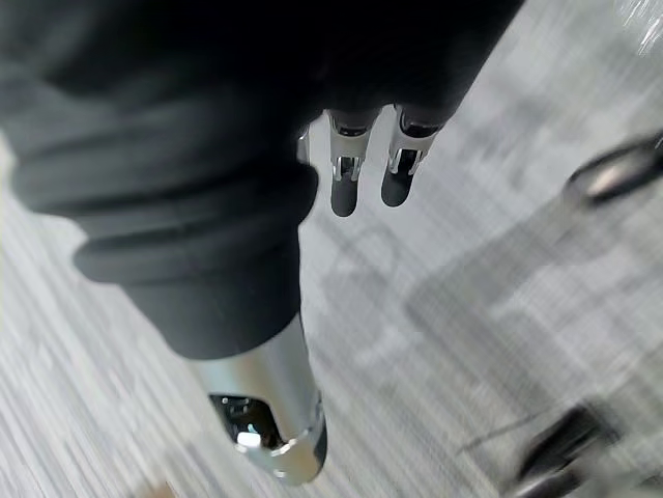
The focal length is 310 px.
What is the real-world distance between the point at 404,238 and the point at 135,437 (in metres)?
0.879

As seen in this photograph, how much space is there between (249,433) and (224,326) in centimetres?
2.7

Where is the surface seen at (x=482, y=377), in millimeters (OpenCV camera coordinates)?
(247, 179, 473)

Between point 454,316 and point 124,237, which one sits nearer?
point 124,237

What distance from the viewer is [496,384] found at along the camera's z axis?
0.466m

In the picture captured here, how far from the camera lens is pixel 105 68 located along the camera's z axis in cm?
3.7

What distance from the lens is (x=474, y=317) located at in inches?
18.51

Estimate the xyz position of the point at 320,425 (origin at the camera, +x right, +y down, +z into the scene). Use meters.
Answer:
(0.000, 0.042, 0.079)

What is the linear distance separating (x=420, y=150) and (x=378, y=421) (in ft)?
1.737

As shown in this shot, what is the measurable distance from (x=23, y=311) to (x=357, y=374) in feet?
3.827

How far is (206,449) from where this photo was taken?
2.371 feet

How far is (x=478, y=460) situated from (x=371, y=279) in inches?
12.96

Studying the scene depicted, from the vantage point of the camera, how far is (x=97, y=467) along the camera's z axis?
0.929 meters

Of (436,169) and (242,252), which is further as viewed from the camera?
(436,169)

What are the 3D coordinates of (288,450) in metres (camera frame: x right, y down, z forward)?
(-0.008, 0.045, 0.074)

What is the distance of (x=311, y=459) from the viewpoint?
0.079 metres

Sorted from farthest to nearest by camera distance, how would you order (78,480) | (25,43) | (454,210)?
1. (78,480)
2. (454,210)
3. (25,43)

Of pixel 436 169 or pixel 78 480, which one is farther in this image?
pixel 78 480

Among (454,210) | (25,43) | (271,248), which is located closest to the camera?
(25,43)

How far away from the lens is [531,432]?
452mm

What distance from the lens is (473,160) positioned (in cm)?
45.6

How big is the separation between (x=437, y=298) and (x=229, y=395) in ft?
1.542

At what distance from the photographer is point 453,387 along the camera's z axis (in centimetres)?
49.0
